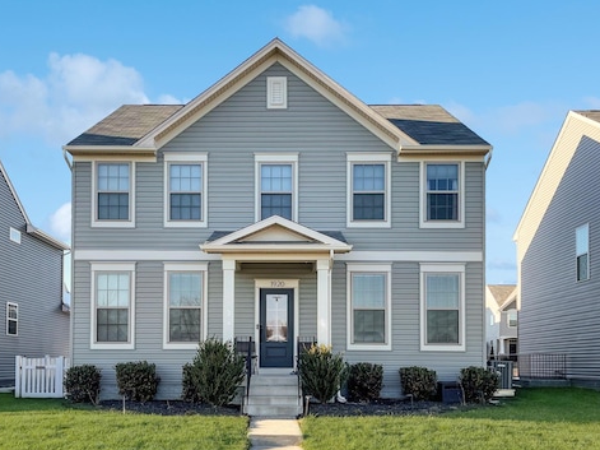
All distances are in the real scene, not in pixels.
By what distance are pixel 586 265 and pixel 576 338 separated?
2149mm

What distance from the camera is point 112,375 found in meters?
19.0

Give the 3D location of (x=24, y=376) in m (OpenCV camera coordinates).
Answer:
(-6.21, 3.42, 19.33)

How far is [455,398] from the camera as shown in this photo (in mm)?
18546

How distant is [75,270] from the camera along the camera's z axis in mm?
19189

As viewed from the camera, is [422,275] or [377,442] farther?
[422,275]

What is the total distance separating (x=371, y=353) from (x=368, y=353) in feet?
0.18

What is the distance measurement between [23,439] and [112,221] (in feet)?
26.1

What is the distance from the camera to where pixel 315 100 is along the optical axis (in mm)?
19699

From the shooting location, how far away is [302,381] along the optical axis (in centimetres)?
1739

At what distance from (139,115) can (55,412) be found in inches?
351

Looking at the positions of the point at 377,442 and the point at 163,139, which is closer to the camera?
the point at 377,442

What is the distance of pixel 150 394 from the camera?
18372 millimetres

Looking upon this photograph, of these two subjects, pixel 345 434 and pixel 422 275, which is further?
pixel 422 275

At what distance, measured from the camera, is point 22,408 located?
53.1ft

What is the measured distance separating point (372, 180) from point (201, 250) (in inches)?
164

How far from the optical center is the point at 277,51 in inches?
767

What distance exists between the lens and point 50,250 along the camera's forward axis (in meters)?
31.0

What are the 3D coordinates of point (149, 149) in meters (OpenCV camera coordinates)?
(-3.34, -1.67, 19.14)

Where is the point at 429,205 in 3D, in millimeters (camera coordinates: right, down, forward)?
(2913, -429, 19600)

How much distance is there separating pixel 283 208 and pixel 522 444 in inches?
343
